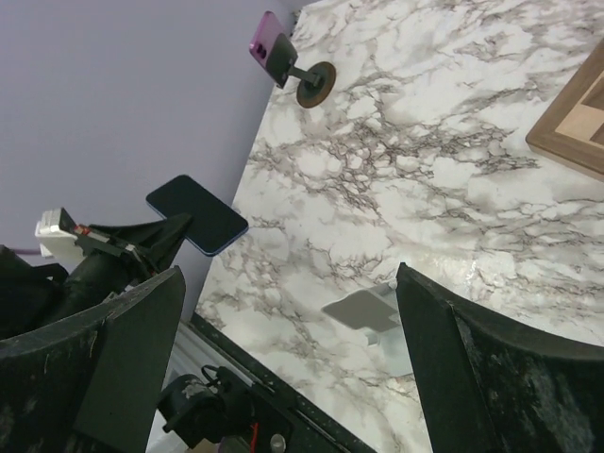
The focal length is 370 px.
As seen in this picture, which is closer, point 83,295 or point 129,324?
point 129,324

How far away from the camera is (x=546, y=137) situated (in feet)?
1.264

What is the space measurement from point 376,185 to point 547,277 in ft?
0.830

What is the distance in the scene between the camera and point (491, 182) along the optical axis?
0.437m

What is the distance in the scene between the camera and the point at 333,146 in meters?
0.629

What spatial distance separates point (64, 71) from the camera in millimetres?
587

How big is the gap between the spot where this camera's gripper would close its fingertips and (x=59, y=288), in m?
0.336

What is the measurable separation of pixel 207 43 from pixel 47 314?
0.592 metres

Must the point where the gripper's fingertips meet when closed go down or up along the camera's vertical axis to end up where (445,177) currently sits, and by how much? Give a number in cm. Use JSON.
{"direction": "up", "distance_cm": 8.5}

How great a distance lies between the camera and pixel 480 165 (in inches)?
17.70

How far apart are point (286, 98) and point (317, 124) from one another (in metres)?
0.129

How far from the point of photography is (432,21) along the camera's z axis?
0.558m

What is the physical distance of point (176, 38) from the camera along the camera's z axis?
0.693m

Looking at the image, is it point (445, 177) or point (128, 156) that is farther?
point (128, 156)

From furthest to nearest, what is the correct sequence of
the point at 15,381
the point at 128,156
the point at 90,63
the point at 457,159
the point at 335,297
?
the point at 128,156, the point at 90,63, the point at 335,297, the point at 457,159, the point at 15,381

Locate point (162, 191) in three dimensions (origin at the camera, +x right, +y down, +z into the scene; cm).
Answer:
(-19.6, -5.2, 51.0)

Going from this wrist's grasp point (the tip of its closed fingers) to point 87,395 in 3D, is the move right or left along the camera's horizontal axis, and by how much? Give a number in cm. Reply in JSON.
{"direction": "left", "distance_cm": 4.5}

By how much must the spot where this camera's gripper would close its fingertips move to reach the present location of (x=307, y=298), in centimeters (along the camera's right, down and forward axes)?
(1.0, 9.0, 43.1)

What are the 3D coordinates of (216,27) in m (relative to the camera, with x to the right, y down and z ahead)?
(-0.177, -0.405, 0.742)

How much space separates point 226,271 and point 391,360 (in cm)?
39.4

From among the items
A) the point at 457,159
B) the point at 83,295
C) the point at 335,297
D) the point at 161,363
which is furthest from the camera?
the point at 335,297

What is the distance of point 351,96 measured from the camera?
0.632 m

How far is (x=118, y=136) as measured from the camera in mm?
657

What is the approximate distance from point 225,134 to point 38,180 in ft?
1.159

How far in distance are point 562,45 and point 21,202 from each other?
78.1 cm

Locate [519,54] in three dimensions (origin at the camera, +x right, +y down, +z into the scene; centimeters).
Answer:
(26.6, -21.6, 45.4)
